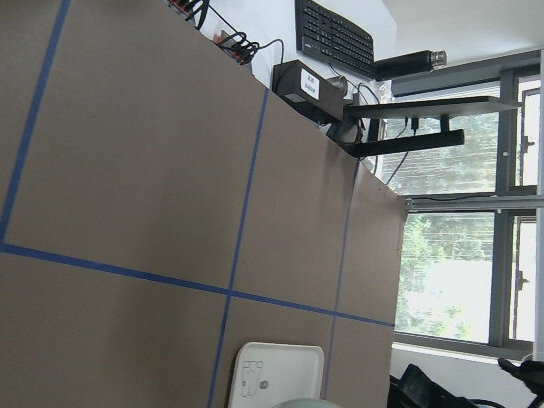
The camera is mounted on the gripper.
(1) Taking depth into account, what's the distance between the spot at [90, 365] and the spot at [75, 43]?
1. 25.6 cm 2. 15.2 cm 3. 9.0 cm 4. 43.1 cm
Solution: 4. 43.1 cm
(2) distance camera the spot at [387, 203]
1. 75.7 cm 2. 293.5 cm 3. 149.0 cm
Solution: 3. 149.0 cm
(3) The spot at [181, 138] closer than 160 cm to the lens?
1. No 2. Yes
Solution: 2. Yes
